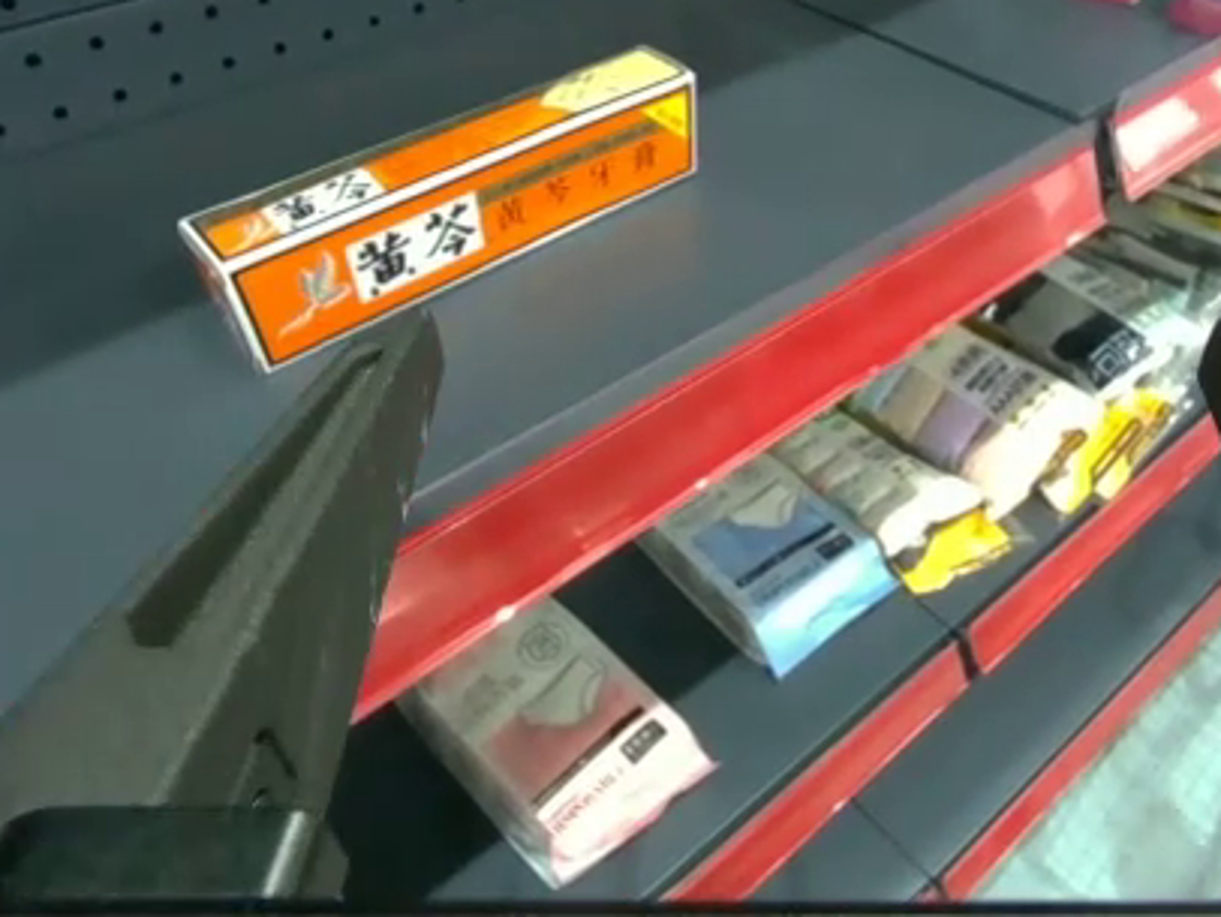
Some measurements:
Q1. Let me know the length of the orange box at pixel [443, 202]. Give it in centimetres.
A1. roughly 18.8 centimetres

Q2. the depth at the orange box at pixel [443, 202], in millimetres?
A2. roughly 340 millimetres

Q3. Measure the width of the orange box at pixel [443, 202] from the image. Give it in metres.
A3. roughly 0.052 metres

